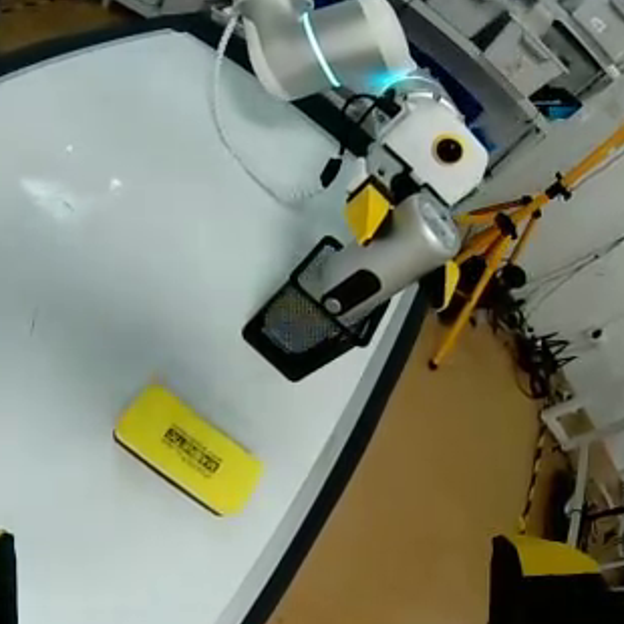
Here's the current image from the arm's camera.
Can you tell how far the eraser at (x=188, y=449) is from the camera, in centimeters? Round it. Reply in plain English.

The camera sees the eraser at (x=188, y=449) at a depth of 30 centimeters.

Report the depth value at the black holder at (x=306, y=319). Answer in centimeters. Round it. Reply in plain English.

The black holder at (x=306, y=319) appears at a camera distance of 33 centimeters.

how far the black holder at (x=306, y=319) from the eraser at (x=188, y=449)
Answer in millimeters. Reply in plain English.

Measured in 3D, the distance from the black holder at (x=306, y=319) to the eraser at (x=188, y=449) is 135 millimeters.

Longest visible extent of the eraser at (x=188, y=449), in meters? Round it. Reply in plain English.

Physically, the eraser at (x=188, y=449) is about 0.11 meters in length.

